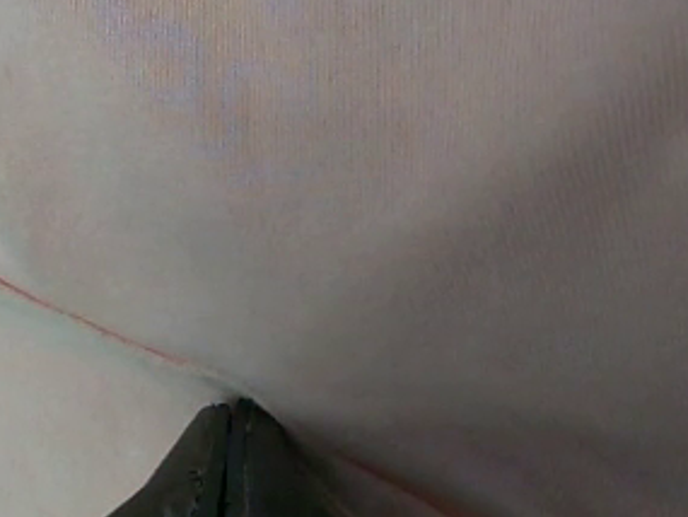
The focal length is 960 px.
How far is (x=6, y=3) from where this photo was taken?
0.434ft

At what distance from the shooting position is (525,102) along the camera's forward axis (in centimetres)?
10.2

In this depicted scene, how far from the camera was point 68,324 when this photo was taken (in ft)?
0.494

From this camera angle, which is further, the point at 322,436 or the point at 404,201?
the point at 322,436

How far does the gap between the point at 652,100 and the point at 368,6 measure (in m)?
0.032

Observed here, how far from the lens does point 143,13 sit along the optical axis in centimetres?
12.3

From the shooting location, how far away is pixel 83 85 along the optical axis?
0.129 meters

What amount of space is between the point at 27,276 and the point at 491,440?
7.6 cm

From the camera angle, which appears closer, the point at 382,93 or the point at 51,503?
the point at 382,93

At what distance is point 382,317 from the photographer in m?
0.120

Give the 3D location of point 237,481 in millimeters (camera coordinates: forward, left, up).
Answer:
(109, 12, -26)

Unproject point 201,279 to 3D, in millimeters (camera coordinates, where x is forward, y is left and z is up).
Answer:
(132, 20, -3)

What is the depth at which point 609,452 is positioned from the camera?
0.113 metres

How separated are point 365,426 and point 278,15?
0.182ft

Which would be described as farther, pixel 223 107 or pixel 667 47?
pixel 223 107

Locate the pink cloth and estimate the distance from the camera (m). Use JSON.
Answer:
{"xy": [459, 30], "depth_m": 0.104}

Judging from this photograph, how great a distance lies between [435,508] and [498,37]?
6.6 cm

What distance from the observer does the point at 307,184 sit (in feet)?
0.390
